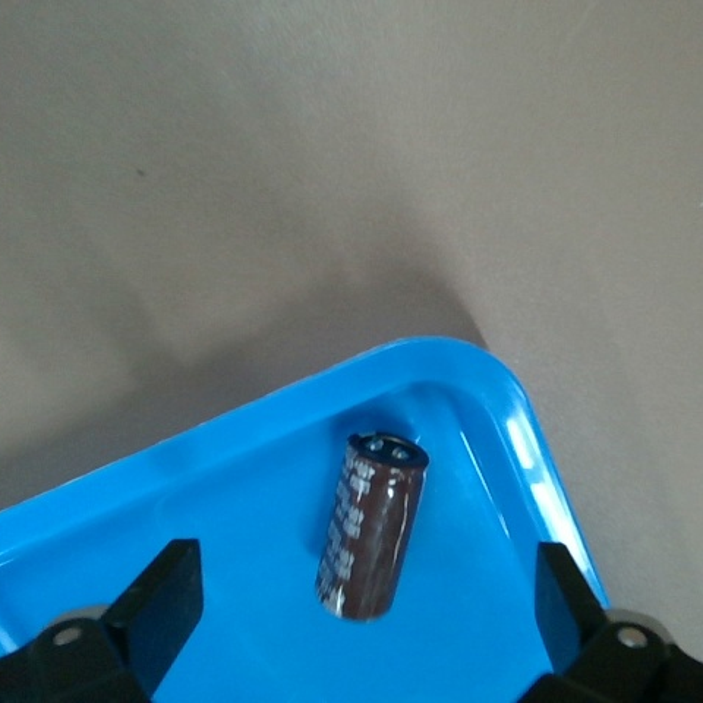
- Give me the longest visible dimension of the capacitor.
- approx. 6.7 centimeters
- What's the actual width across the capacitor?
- approx. 2.8 centimeters
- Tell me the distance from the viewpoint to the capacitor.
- approx. 19.0 centimeters
